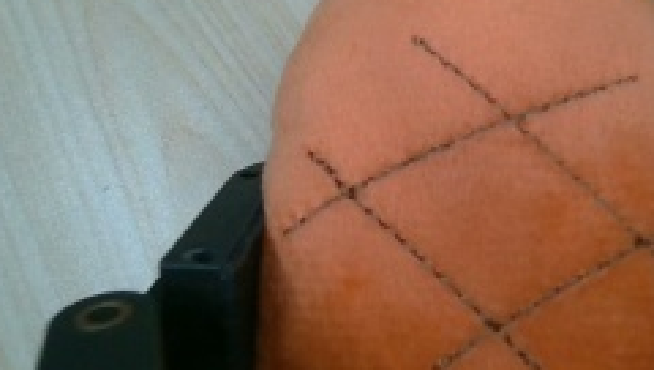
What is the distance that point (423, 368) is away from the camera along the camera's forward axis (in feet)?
0.22

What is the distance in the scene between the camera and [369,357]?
2.68 inches

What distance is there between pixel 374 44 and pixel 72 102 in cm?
9.3

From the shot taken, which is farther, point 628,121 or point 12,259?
point 12,259

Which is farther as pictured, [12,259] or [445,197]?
[12,259]

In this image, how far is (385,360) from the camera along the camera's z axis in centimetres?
6.7

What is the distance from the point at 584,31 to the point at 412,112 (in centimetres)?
2.4

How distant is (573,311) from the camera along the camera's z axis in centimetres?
6.4

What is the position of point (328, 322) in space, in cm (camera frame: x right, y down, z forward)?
(0.0, 1.6, 7.1)

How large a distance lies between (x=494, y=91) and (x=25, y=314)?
0.11 m

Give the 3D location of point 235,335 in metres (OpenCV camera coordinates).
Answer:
(-0.010, 0.018, 0.073)

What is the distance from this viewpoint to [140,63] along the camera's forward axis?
0.14 meters

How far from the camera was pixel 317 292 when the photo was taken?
2.82 inches

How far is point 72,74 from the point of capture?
0.474 ft

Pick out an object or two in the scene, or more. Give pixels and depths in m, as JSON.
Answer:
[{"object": "orange plush drumstick", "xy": [500, 224], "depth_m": 0.067}]

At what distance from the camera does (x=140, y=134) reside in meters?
0.14

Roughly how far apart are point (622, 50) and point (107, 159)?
0.11 m
